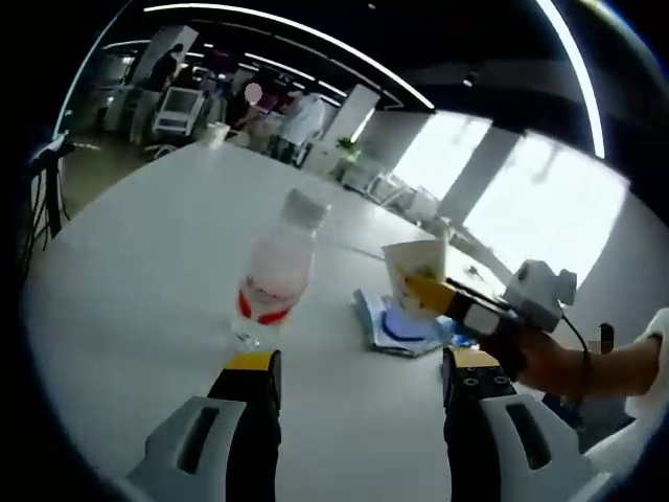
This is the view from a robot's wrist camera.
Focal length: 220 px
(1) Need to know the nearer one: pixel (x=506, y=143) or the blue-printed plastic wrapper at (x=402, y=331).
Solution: the blue-printed plastic wrapper at (x=402, y=331)
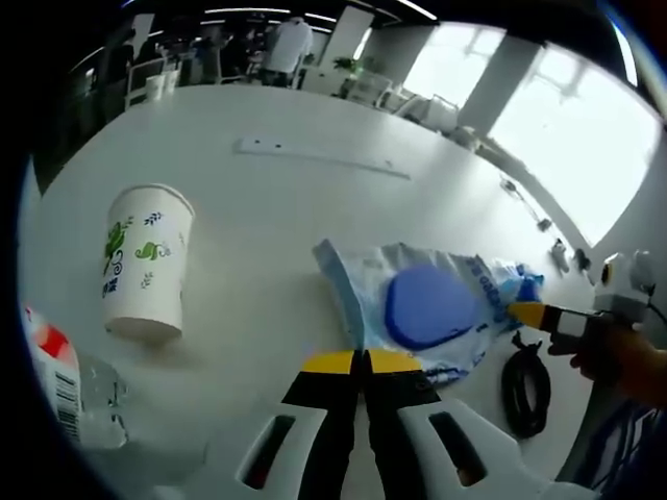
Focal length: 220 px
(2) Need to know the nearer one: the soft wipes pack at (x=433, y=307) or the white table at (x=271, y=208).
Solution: the soft wipes pack
